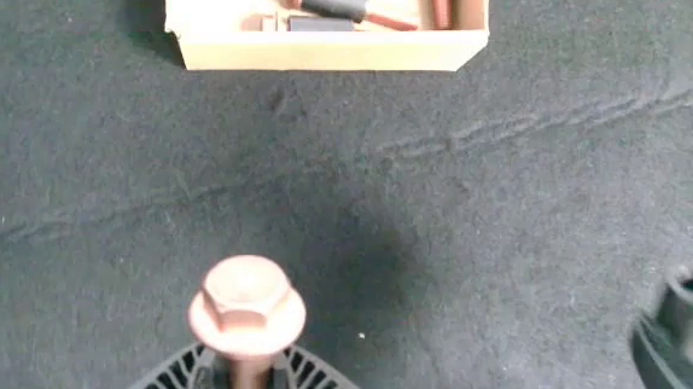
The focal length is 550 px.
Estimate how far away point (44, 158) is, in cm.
28.6
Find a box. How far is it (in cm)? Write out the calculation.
Position in the image: (216, 28)
Opposite edges: (168, 32), (488, 32)
Apparent size = 488 − 168 = 320 px
Real size ≈ 15.8 cm
Distance = focal length × real size ÷ apparent size = 550 × 15.8 ÷ 320 = 27.2 cm
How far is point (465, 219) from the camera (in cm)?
30.4
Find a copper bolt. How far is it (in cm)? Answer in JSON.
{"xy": [246, 313], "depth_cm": 10.1}
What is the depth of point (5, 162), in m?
0.284
